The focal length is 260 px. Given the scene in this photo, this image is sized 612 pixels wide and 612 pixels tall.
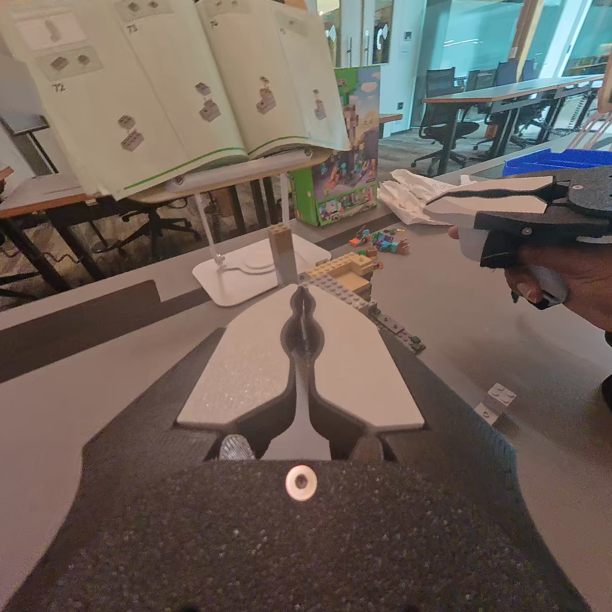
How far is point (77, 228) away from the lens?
270.8 centimetres

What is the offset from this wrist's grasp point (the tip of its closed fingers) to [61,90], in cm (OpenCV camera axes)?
(-25.0, -21.3, 12.1)

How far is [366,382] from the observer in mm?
75

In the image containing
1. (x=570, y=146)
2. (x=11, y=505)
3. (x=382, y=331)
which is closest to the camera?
(x=382, y=331)

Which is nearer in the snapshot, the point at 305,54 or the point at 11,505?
the point at 11,505

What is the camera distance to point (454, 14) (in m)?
4.340

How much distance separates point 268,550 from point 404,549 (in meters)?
0.022

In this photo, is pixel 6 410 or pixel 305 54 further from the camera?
pixel 305 54

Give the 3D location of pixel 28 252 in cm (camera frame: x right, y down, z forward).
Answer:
(-156.1, -29.9, 144.4)

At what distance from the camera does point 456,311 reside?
0.342 m

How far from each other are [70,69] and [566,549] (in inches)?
22.92

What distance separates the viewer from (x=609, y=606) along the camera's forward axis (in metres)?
0.148

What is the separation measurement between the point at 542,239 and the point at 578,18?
841.0cm

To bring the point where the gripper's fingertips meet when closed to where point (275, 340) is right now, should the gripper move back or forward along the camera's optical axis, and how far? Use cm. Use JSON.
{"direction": "back", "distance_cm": 5.4}

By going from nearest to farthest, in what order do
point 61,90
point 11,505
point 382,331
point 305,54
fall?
point 382,331, point 11,505, point 61,90, point 305,54

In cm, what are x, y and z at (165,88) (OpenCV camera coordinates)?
(-15.8, -24.4, 28.8)

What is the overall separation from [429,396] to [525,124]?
18.557ft

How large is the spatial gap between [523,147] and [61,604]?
17.199 feet

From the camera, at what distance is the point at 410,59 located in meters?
4.912

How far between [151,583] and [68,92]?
413 millimetres

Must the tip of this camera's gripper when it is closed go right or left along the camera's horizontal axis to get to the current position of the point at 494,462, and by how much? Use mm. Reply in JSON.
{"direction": "right", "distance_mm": 43}

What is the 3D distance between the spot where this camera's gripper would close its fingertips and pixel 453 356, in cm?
22.9

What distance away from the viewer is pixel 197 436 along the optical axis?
60 mm

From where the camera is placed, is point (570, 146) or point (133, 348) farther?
point (570, 146)

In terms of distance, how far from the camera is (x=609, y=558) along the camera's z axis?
16.2 cm

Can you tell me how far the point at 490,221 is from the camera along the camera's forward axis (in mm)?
199

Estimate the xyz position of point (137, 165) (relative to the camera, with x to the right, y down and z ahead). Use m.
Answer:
(-0.191, -0.159, 0.291)
